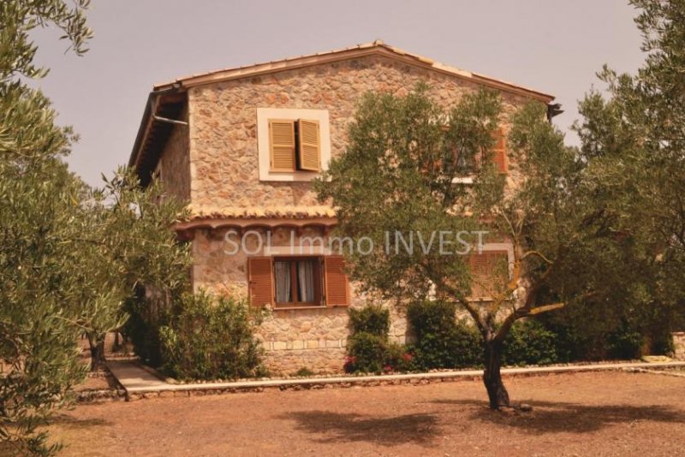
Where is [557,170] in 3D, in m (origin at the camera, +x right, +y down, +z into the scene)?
(3.08, -0.83, 11.09)

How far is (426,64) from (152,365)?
32.7 feet

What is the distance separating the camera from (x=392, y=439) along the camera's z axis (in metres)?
10.2

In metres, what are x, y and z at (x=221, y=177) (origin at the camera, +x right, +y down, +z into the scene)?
(-2.69, -1.13, 17.27)

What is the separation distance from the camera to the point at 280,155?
57.9 feet

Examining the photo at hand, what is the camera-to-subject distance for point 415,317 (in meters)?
17.5

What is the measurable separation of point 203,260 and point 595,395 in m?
8.26

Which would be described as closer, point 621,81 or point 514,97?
point 621,81

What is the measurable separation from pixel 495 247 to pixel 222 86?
735cm

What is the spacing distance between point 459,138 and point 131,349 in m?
18.7

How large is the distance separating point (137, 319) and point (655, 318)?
1434 centimetres

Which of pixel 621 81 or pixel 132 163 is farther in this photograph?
pixel 132 163

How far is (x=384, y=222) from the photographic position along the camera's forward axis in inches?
406

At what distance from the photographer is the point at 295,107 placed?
17.9 meters

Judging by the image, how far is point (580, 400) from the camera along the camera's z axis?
1338 centimetres

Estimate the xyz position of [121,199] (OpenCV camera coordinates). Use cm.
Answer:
(-297, -38, 1041)

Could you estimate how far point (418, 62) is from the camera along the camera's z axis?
1891 cm

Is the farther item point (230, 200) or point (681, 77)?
point (230, 200)

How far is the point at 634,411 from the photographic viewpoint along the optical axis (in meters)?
12.1

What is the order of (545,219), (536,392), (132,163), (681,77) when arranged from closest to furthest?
1. (681,77)
2. (545,219)
3. (536,392)
4. (132,163)

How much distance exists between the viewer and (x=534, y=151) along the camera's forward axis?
11398mm

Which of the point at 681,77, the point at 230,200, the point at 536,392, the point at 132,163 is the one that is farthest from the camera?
the point at 132,163

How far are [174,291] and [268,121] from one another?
435cm
